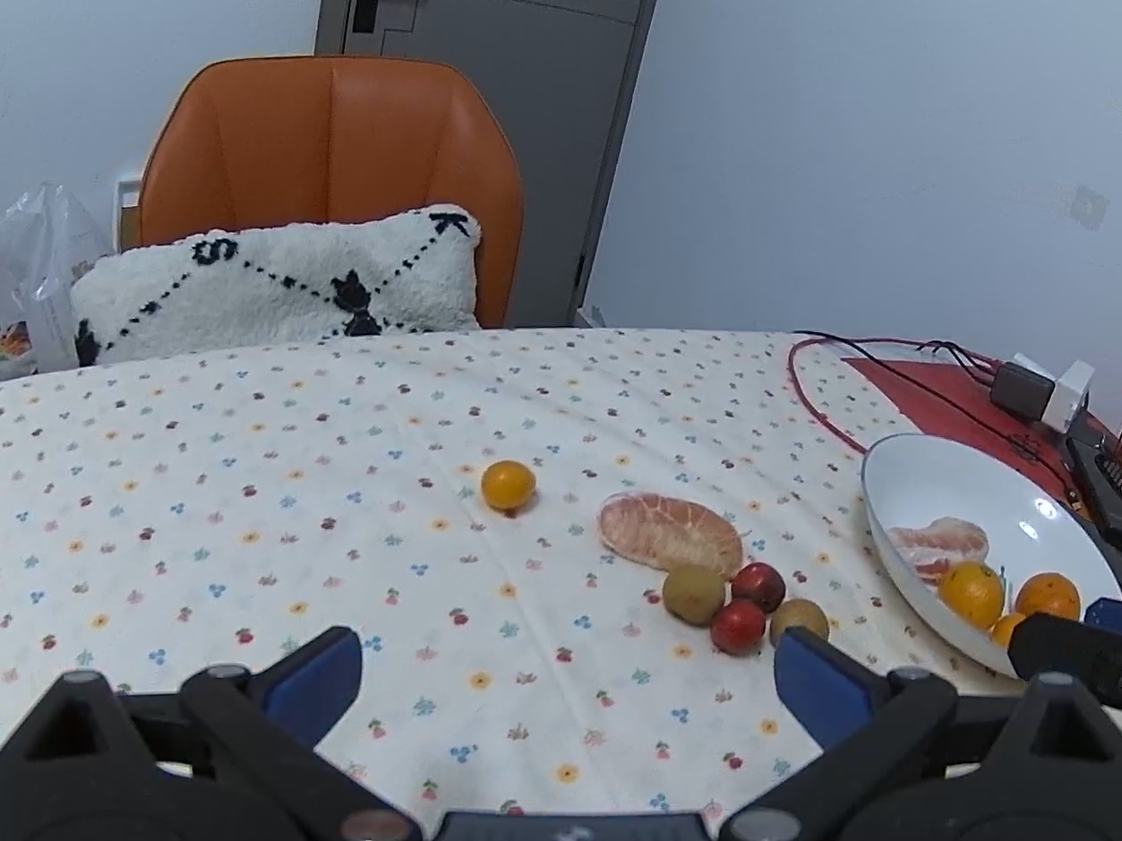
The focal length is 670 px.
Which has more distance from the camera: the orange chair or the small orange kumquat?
the orange chair
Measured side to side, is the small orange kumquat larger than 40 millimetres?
no
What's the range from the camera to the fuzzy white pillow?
631 millimetres
